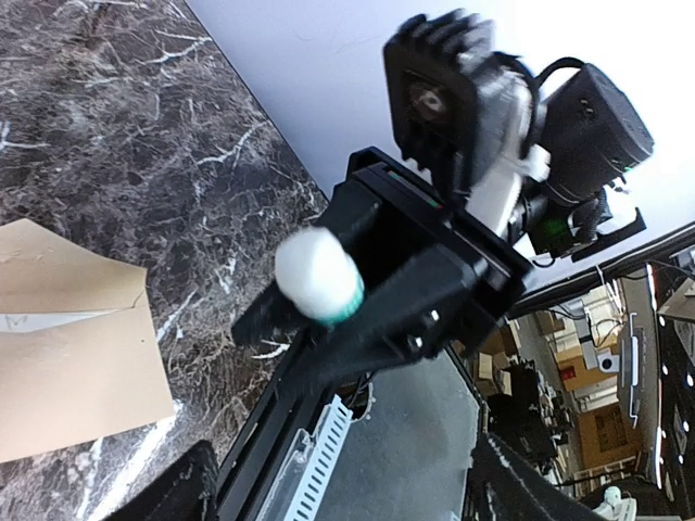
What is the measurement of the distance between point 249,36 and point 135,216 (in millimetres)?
435

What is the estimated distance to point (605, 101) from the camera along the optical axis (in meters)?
0.127

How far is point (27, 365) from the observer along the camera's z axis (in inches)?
7.20

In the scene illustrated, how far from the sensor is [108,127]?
304 mm

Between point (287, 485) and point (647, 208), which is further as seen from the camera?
point (647, 208)

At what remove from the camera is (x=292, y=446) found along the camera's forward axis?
0.346m

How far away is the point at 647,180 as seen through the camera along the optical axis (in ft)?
1.549

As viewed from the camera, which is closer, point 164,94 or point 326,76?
point 164,94

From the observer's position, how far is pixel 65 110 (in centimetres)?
26.6

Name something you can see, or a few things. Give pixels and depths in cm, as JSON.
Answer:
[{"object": "envelope", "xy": [65, 359], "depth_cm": 20.8}]

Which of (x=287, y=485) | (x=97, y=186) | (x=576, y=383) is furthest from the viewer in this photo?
(x=576, y=383)

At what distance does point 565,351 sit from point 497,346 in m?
1.519

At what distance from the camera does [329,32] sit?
0.523m

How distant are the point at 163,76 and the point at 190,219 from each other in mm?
200

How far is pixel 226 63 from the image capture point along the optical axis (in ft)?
1.678

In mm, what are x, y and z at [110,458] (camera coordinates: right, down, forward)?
(-164, 141, 207)

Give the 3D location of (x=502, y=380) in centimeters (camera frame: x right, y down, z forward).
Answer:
(157.1, 113.8, 322.4)

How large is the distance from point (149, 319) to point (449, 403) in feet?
1.967
